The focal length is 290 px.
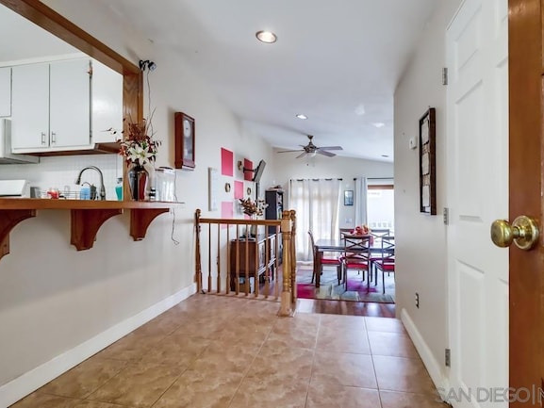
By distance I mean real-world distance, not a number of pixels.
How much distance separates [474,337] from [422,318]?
2.98 feet

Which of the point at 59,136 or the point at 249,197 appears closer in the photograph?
the point at 59,136

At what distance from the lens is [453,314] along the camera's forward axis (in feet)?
4.86

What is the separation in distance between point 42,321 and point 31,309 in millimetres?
114

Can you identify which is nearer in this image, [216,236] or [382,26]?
[382,26]

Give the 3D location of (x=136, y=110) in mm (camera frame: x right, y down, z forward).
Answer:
(-1167, -804, 2561)

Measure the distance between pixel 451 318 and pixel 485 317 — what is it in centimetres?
40

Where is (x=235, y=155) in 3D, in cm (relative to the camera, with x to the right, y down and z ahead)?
(-63, -84, 507)

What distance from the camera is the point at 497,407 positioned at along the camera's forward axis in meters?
1.07

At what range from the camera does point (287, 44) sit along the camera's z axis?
244 cm

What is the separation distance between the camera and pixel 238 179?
17.2 feet

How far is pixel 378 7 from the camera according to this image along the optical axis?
1.84m

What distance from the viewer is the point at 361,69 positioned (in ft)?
8.82

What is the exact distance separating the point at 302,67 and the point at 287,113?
5.32ft

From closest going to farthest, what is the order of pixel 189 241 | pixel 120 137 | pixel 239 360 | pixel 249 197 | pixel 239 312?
pixel 239 360
pixel 120 137
pixel 239 312
pixel 189 241
pixel 249 197

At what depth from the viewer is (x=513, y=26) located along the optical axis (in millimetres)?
592

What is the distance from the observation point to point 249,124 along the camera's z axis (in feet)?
18.6

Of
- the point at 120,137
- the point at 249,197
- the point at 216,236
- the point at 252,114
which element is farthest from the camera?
the point at 249,197

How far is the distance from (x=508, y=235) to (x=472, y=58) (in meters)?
1.10

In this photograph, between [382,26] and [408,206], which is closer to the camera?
[382,26]

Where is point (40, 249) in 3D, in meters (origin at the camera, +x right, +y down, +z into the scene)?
(-1.39, 0.27, 1.79)

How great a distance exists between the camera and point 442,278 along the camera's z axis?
1670 mm

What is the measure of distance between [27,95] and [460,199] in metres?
3.24
